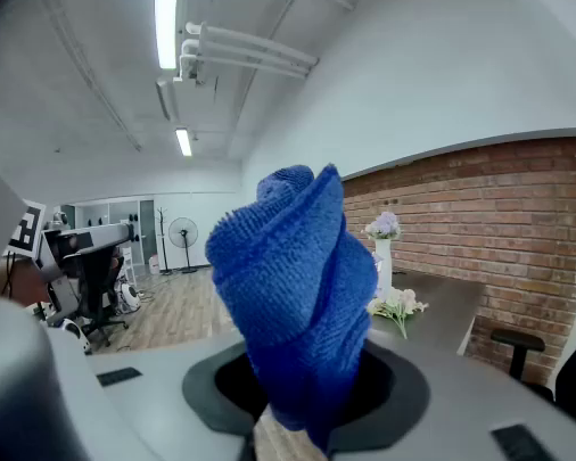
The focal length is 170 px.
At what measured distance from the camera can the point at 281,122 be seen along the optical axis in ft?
7.14

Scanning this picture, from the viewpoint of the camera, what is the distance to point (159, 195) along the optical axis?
13.211ft

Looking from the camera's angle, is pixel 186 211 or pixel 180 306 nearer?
pixel 180 306

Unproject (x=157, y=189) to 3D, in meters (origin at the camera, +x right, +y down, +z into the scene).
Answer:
(-3.421, -1.092, 3.992)

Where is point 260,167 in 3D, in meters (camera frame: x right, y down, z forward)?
(-0.530, -1.167, 3.143)

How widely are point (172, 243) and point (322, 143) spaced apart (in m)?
4.38

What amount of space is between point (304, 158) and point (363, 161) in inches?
31.46

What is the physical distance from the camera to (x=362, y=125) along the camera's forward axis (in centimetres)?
100.0

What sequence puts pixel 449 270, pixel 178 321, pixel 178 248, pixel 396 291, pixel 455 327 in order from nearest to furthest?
pixel 455 327 → pixel 396 291 → pixel 449 270 → pixel 178 321 → pixel 178 248

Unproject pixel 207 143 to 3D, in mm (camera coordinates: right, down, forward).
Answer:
(-1905, -2025, 3715)

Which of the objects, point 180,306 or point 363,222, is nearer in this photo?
point 363,222

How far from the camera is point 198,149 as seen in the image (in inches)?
154.40

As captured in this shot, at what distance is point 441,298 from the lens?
0.49 metres

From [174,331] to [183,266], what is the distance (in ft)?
10.17

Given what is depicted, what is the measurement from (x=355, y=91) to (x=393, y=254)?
1191 millimetres

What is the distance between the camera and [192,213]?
4356mm

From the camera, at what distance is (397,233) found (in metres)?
0.65

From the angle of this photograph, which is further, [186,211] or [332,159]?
[186,211]

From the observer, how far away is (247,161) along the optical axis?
13.338 ft

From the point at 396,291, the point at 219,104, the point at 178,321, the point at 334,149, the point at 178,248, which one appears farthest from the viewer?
the point at 178,248

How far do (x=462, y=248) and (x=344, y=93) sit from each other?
4.374 ft

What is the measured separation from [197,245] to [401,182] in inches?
185.46

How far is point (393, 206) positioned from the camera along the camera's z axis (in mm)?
992
